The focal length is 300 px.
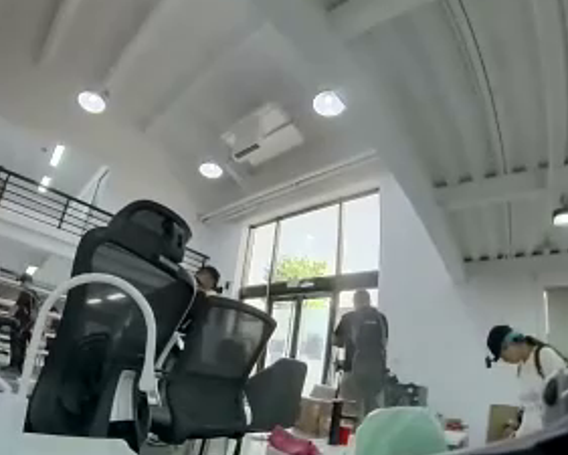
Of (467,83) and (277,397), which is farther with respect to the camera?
(467,83)

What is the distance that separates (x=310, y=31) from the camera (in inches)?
62.20

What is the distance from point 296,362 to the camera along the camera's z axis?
5.186 ft

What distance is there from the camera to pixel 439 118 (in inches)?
90.74

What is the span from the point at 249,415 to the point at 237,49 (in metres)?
4.997

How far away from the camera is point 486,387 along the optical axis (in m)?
3.474

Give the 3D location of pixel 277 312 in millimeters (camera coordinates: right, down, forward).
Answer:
(-94, 1730, 6149)

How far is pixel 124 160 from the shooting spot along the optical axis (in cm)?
587.4

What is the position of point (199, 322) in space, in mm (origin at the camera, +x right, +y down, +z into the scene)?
(-319, 356, 1086)

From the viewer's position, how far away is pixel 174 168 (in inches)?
265.75

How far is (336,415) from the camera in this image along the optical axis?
41.68 inches

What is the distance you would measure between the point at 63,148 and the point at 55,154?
20.0 cm

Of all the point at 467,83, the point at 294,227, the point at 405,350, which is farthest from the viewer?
the point at 294,227

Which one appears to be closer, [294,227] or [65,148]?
[65,148]

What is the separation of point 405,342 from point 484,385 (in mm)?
1260

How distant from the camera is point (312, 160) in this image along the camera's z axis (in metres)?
6.252

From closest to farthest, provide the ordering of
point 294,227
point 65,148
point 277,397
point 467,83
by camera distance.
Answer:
point 277,397 < point 467,83 < point 65,148 < point 294,227

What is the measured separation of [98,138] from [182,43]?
248.4 centimetres

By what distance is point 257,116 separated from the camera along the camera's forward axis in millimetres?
5658

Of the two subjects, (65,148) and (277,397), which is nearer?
(277,397)

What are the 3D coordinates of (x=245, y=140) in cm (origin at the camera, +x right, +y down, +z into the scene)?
(-71.4, -172.2, 610.6)

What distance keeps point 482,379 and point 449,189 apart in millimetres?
2620

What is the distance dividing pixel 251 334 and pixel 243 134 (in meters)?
5.270
